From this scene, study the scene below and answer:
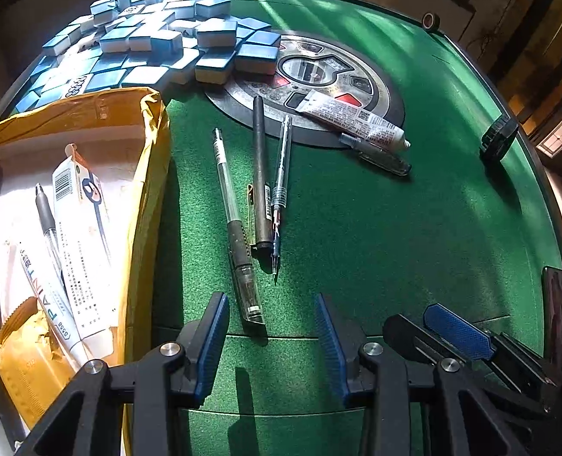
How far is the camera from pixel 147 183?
4.84 inches

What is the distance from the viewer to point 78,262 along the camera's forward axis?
0.106 meters

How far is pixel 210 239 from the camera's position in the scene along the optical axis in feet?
0.541

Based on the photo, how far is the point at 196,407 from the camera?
6.3 centimetres

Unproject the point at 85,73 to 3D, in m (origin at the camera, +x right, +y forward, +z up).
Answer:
(-0.212, 0.196, 0.171)

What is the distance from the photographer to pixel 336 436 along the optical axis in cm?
12.4

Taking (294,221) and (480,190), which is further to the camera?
(480,190)

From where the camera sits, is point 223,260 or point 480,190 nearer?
point 223,260

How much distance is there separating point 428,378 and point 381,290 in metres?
0.104

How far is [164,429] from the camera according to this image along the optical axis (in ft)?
0.147

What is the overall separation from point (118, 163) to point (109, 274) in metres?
0.092

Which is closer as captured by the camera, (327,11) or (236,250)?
(236,250)

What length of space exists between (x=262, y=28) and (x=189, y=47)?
3.88 inches

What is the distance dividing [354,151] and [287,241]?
10.4cm

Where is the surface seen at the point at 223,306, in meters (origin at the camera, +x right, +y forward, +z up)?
(-0.024, 0.108, -0.034)

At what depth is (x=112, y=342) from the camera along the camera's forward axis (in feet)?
0.315

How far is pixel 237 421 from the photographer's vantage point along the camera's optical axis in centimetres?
12.2

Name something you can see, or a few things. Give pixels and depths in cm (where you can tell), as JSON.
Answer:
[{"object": "white tube", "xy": [350, 115], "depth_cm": 21.7}, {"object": "yellow-wrapped open box", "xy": [145, 187], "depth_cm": 11.9}, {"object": "phone", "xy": [556, 304]}, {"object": "thin clear pen", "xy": [279, 187]}, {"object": "dark capped pen", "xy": [260, 171], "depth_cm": 18.0}, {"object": "clear blue-tipped pen", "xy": [375, 153]}]
